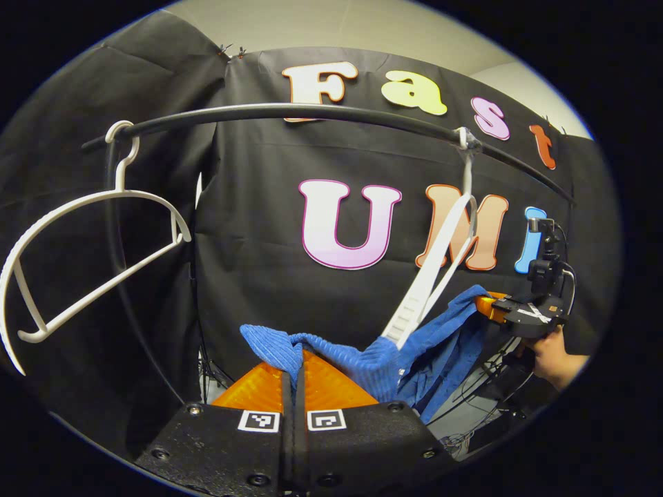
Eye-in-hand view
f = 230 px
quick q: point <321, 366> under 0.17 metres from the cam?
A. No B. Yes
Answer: B. Yes
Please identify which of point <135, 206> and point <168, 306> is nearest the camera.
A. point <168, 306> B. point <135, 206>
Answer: B. point <135, 206>
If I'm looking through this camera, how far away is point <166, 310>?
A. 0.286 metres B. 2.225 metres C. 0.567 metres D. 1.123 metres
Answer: C. 0.567 metres
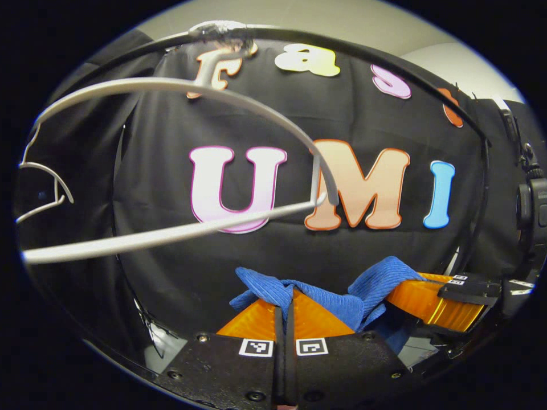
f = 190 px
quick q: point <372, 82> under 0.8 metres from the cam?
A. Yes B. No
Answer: A. Yes
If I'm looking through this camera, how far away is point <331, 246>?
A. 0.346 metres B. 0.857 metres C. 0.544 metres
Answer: C. 0.544 metres
